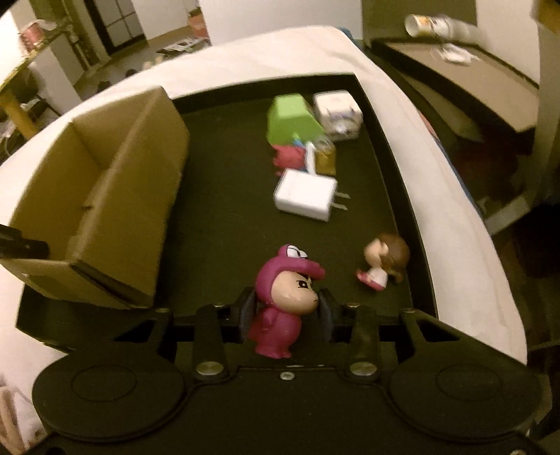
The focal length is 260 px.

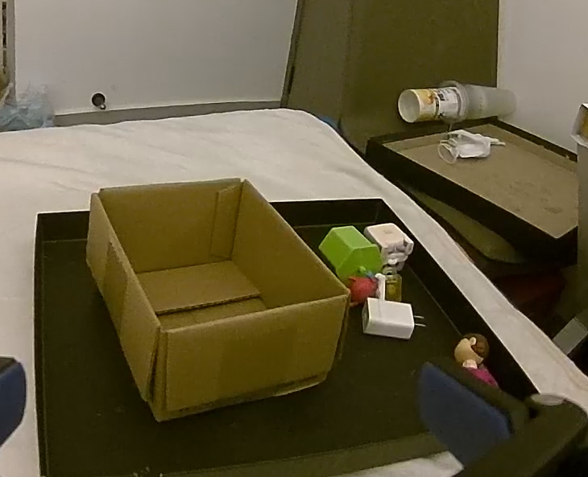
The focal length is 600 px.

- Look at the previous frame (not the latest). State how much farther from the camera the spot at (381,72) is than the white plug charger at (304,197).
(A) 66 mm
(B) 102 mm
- (B)
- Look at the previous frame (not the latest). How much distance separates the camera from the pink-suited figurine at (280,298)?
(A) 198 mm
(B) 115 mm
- (B)
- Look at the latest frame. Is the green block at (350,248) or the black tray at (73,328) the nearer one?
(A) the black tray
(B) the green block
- (A)
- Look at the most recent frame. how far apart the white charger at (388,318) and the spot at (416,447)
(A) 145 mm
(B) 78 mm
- (A)
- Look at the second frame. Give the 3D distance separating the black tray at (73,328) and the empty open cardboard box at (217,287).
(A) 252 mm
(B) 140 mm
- (B)
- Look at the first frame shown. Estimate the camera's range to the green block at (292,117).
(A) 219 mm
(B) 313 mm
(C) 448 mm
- (A)
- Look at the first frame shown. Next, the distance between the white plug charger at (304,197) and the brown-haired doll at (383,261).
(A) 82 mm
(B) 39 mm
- (A)
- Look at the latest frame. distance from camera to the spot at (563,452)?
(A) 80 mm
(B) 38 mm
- (A)
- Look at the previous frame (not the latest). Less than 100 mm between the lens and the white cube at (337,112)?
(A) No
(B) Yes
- (A)
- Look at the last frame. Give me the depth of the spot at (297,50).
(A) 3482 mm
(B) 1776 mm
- (B)
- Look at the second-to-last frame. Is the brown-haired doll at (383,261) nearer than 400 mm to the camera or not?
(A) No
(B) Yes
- (B)
